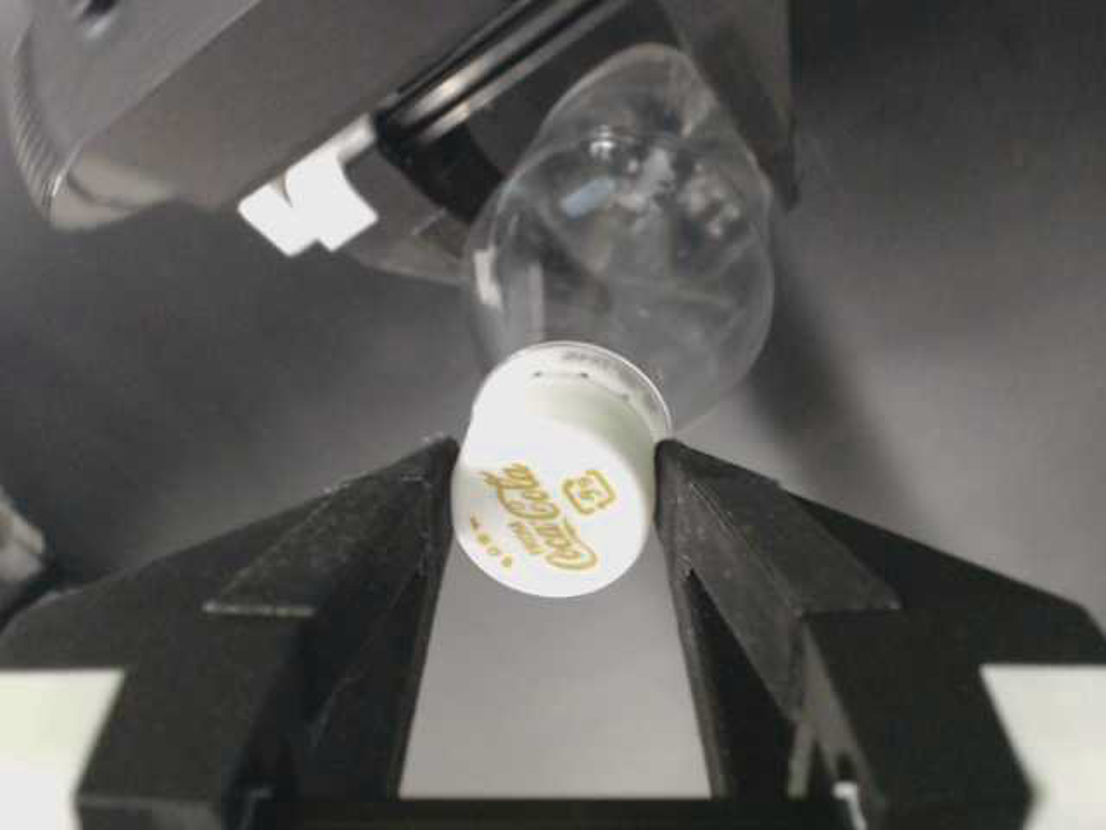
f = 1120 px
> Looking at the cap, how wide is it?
3 centimetres
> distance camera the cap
16 centimetres
